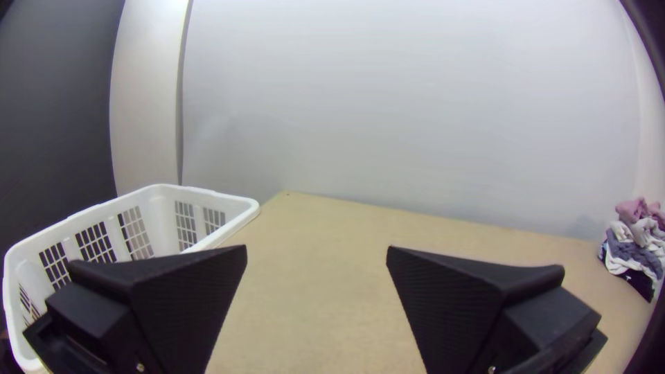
- the spot at pixel (233, 176) distance from viewpoint: 0.649 m.
- farther one between the spot at pixel (147, 201) and the spot at pixel (451, 26): The spot at pixel (147, 201).
- depth to the spot at pixel (402, 120): 0.499 m.
- the spot at pixel (451, 26) distance from the spot at pixel (295, 170): 0.535 m.
- the spot at pixel (402, 120) to the spot at pixel (233, 176) dist: 0.468 m.
- the spot at pixel (295, 170) distance to camera: 0.596 m.
- depth to the spot at pixel (120, 185): 0.868 m.
